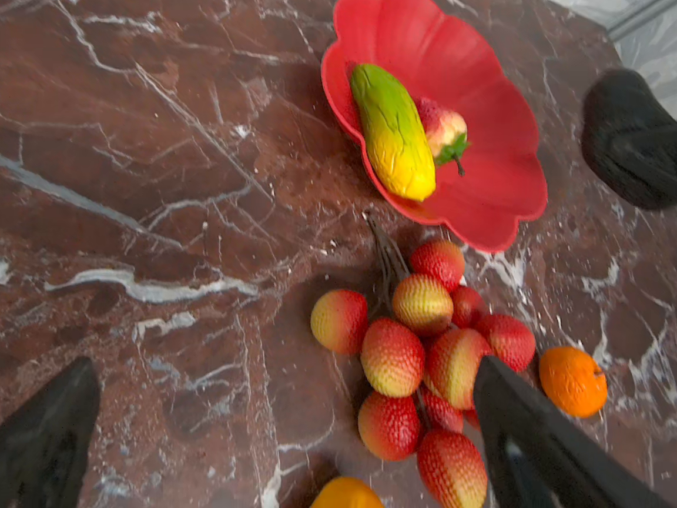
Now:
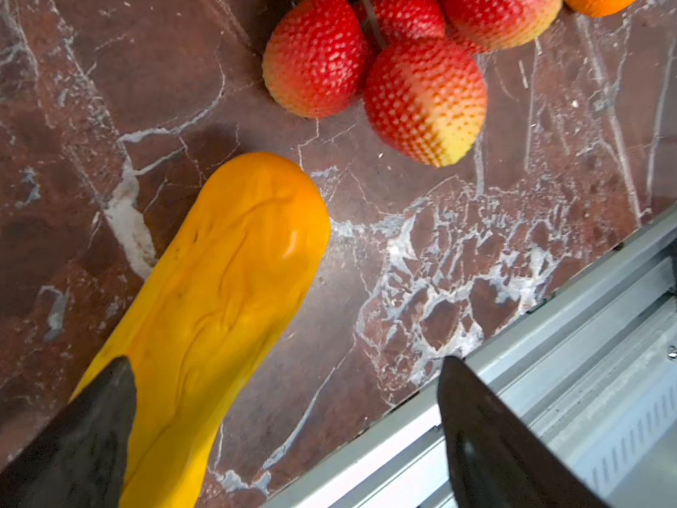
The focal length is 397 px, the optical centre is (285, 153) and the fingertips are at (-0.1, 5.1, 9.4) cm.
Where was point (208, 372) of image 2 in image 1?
out of view
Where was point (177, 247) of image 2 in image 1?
out of view
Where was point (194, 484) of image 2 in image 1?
out of view
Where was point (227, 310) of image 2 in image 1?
out of view
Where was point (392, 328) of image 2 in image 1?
out of view
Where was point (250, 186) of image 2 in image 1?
[352, 506]
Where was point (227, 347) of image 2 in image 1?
out of view
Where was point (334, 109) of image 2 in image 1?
[396, 457]
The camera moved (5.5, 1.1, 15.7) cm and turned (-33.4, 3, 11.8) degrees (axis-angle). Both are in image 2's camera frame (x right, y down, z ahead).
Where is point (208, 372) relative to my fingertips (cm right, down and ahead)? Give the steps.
Same point in image 1: out of view, so can't triangulate
Depth by eye ≈ 10.5 cm
Right of the camera ≈ -2.0 cm
Down from the camera ≈ 5.4 cm
Offset = (right, down, depth) − fingertips = (-2.0, 5.4, 10.5) − (-0.1, 5.1, 9.4) = (-1.9, 0.3, 1.1) cm
If I closed now, would that point be between the fingertips? maybe
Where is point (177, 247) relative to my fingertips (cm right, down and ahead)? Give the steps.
Same point in image 1: out of view, so can't triangulate
Depth by eye ≈ 12.4 cm
Right of the camera ≈ -3.4 cm
Down from the camera ≈ 2.7 cm
Offset = (right, down, depth) − fingertips = (-3.4, 2.7, 12.4) − (-0.1, 5.1, 9.4) = (-3.3, -2.4, 3.0) cm
If I closed now, would that point be between the fingertips? no
